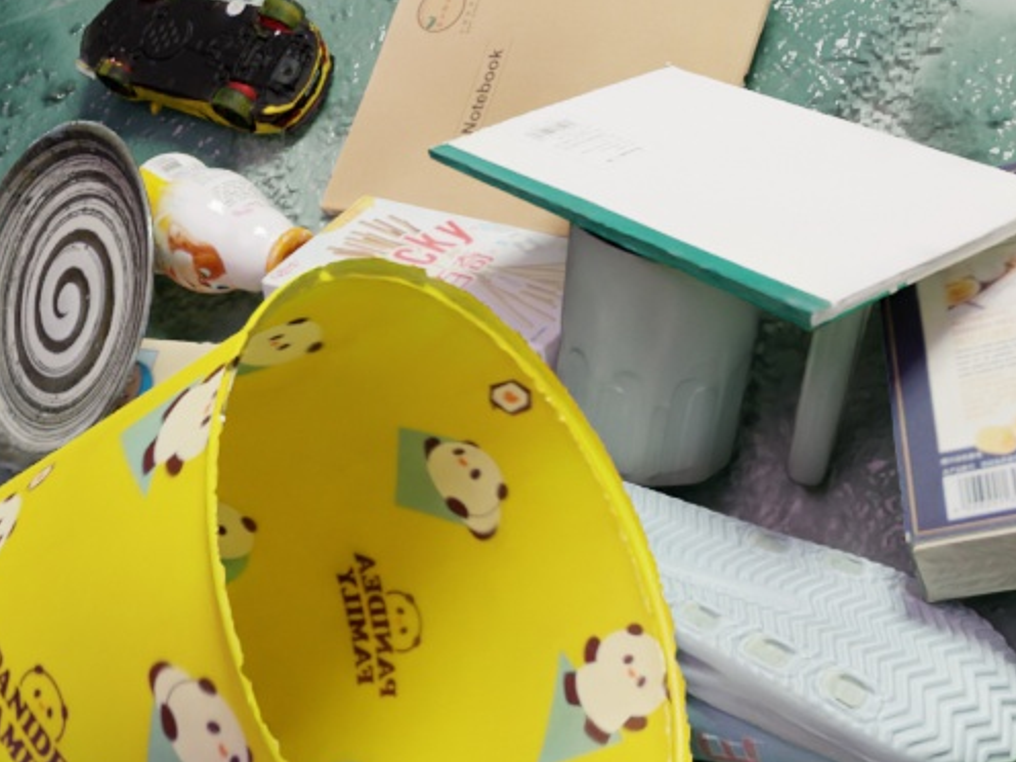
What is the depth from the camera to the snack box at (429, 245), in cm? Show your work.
Edges: (269, 271), (557, 345)
Actual size across the view: about 13.7 cm
Size in pixels = sqrt((557 - 269)^2 + (345 - 271)^2) = 297 px
Focal length: about 1880 px
Depth = focal length * actual size / size in pixels = 1880 * 13.7 / 297 = 86.7 cm
